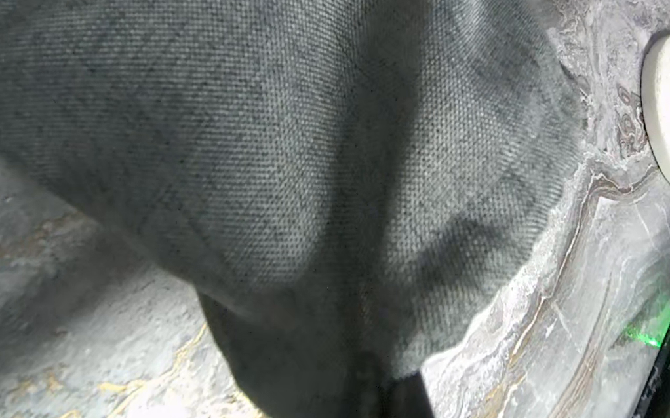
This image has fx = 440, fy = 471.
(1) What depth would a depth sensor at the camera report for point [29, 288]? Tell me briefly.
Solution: Close to 145 mm.
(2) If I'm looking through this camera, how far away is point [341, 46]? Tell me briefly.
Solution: 126 mm or so.
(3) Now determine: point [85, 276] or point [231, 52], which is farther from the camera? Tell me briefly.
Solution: Point [85, 276].
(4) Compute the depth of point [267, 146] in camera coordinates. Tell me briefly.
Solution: About 119 mm from the camera.
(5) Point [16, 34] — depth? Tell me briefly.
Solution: About 120 mm from the camera.
